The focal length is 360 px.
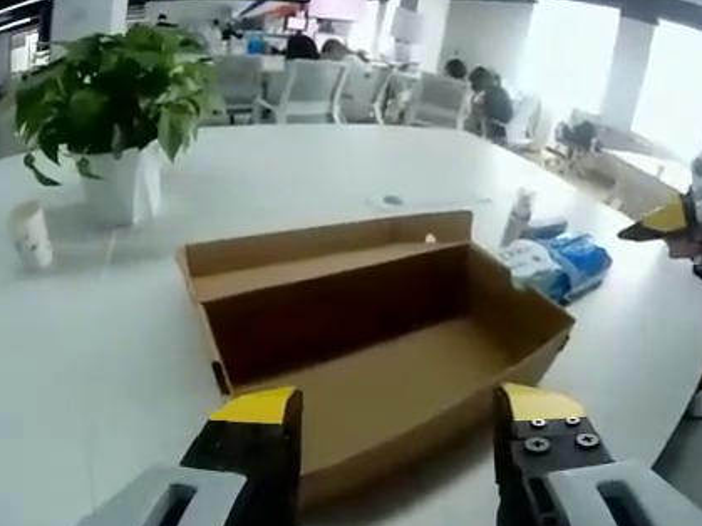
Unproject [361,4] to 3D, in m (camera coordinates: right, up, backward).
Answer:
(0.035, 2.594, -2.894)

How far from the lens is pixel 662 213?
245 mm

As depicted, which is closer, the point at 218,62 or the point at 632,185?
the point at 632,185

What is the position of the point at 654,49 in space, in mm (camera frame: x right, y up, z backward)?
(3993, 2822, -2754)

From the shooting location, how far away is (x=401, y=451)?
0.206 meters

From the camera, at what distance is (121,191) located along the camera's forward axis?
44.4 cm

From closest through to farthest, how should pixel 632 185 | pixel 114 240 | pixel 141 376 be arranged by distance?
1. pixel 141 376
2. pixel 114 240
3. pixel 632 185

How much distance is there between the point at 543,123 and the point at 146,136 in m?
5.090

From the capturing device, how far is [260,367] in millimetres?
314

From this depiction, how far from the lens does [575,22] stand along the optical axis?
11.858ft

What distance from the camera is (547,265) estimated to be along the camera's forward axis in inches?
15.53

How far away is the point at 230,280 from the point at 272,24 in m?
6.582

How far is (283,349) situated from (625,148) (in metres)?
5.147

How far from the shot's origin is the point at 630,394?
0.991 feet

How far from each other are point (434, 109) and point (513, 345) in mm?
3038

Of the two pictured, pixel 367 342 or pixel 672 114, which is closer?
pixel 367 342

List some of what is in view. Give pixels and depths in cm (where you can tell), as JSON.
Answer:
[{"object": "potted plant", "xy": [118, 118], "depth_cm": 36.5}, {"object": "white table", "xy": [20, 352]}]

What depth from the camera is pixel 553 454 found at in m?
0.063
